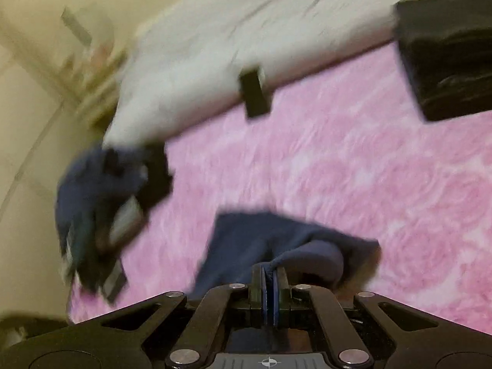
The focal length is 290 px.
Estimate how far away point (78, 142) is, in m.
1.708
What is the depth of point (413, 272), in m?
0.371
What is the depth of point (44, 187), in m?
1.382
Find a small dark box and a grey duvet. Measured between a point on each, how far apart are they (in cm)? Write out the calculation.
Small dark box: at (256, 93), depth ≈ 78.3 cm
Grey duvet: at (254, 26), depth ≈ 99.5 cm
Difference across the image ≈ 39.4 cm
Depth difference = 99.5 − 78.3 = 21.2 cm
Distance = √(difference across the image² + depth difference²) = √(39.4² + 21.2²) = 44.7 cm
